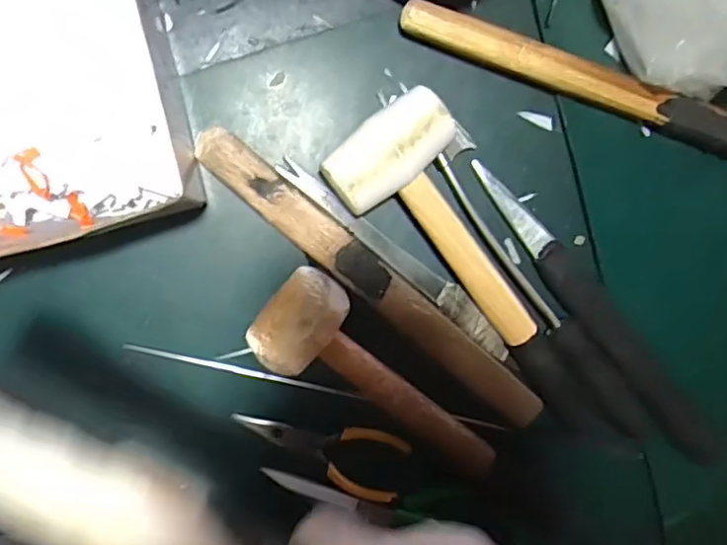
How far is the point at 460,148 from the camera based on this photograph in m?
0.396

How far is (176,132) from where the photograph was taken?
373 mm

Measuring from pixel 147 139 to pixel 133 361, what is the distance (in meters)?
0.141

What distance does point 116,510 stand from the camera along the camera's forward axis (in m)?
0.205

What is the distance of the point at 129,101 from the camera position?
0.344m

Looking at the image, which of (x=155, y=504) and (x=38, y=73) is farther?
(x=38, y=73)

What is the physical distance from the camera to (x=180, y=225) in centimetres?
38.6

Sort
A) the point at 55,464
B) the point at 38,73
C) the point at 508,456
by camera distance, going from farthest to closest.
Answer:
the point at 508,456 → the point at 38,73 → the point at 55,464

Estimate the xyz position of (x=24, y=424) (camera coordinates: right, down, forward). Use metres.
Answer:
(-0.110, 0.049, 0.196)

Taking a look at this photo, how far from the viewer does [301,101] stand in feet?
1.270

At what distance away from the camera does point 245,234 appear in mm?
387

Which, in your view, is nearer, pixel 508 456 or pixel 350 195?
pixel 350 195

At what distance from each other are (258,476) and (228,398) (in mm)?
55

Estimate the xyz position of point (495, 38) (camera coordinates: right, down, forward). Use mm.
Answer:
(82, -145, 377)

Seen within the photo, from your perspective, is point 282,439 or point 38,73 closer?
point 38,73

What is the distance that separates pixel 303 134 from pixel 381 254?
0.299 feet

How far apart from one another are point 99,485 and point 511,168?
311 mm

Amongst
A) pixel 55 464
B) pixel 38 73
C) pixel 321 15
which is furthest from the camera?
pixel 321 15

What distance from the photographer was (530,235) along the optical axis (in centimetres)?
40.5

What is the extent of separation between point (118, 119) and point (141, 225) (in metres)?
0.069

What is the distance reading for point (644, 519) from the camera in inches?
17.39

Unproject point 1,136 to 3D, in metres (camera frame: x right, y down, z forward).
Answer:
(-0.201, -0.075, 0.336)

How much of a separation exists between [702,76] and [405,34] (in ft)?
0.610
